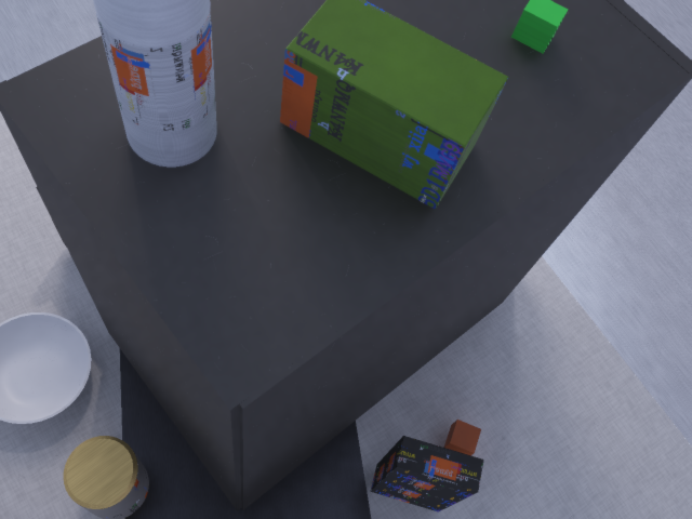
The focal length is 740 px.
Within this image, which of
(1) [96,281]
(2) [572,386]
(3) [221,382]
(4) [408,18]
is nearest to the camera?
(3) [221,382]

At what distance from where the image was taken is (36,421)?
842mm

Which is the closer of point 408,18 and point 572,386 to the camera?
point 408,18

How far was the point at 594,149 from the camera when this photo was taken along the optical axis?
0.54 meters

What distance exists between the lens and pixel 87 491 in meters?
0.74

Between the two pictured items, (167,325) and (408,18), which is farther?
(408,18)

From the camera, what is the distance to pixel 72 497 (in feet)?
2.44

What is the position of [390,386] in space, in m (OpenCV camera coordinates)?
(0.054, 0.153, 0.888)

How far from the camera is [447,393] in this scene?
95.2 centimetres

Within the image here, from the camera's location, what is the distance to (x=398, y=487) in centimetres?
81.7

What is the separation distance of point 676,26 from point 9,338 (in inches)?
92.75

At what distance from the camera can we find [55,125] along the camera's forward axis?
1.599 ft

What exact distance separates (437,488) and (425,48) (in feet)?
1.60

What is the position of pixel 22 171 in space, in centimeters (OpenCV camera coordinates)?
(-44.6, -12.1, 101.2)

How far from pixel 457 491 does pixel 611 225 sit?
4.985ft

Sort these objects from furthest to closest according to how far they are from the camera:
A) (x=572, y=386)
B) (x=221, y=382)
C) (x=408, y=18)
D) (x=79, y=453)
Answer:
(x=572, y=386)
(x=79, y=453)
(x=408, y=18)
(x=221, y=382)

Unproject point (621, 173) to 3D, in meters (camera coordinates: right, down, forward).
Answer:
(0.814, -0.254, 2.176)

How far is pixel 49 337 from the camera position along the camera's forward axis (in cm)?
90.9

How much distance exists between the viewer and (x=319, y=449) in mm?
900

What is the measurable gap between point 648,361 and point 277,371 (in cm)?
171.8

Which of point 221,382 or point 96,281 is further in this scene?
point 96,281

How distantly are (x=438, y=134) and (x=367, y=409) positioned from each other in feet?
1.78

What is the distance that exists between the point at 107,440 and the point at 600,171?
1.828 feet
